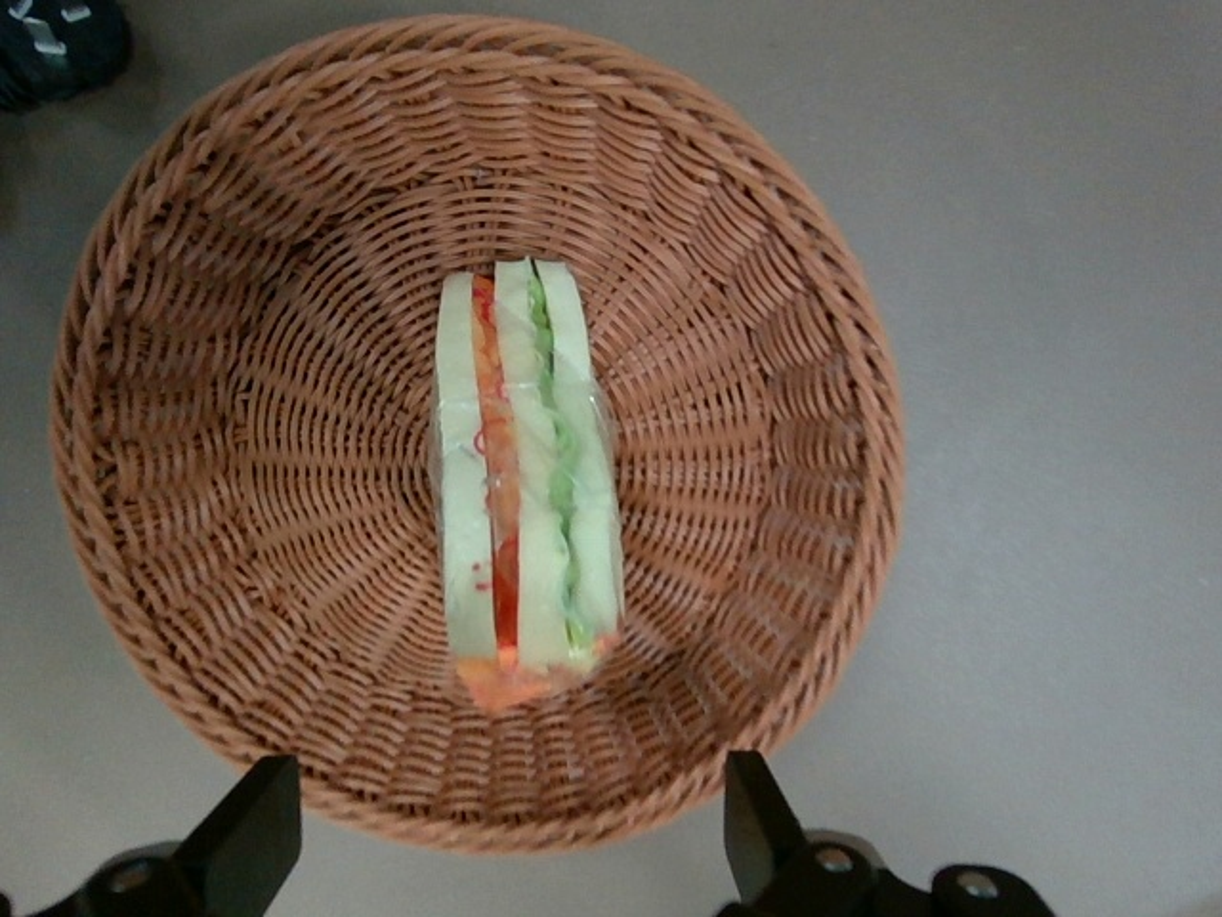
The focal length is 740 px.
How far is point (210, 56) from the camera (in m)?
0.28
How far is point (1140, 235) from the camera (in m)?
0.28
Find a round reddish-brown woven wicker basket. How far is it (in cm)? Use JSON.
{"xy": [210, 304], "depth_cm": 27.0}
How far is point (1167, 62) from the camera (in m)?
0.27
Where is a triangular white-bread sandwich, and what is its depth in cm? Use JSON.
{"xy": [526, 490], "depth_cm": 20.5}
